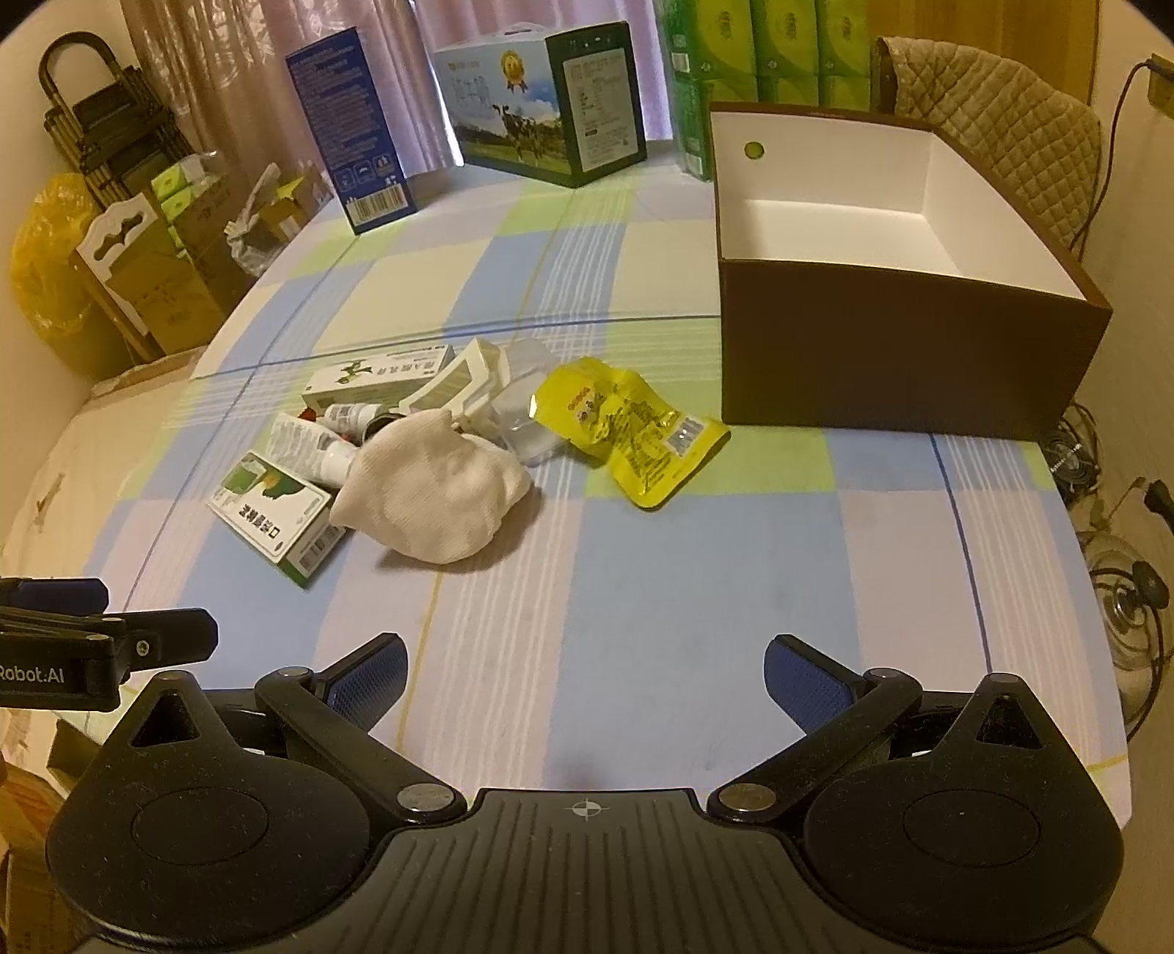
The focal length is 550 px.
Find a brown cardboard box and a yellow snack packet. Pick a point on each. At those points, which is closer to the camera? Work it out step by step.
Brown cardboard box: at (894, 289), depth ≈ 23.0 cm
Yellow snack packet: at (609, 412), depth ≈ 32.9 cm
Compare the depths: 23.0 < 32.9
Closer to the camera: brown cardboard box
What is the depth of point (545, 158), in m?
0.576
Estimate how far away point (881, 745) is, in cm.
6.9
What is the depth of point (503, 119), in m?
0.575
